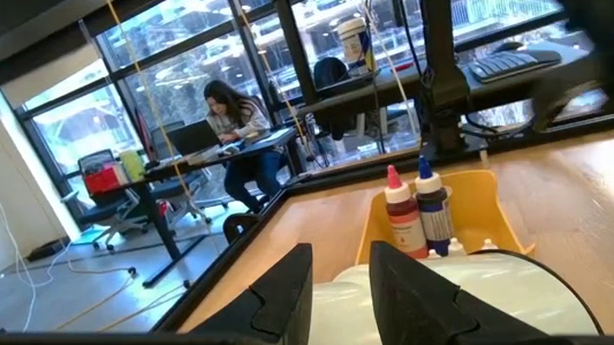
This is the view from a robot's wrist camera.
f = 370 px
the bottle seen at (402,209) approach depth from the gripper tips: 30.8 centimeters
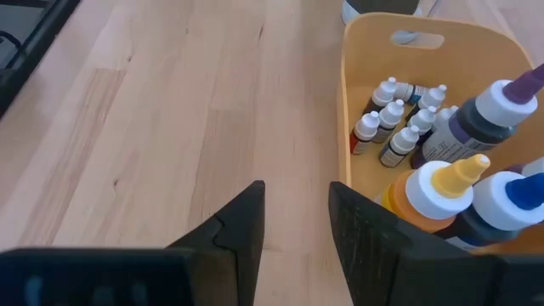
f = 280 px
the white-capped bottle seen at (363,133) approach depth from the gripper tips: 11.8 centimeters
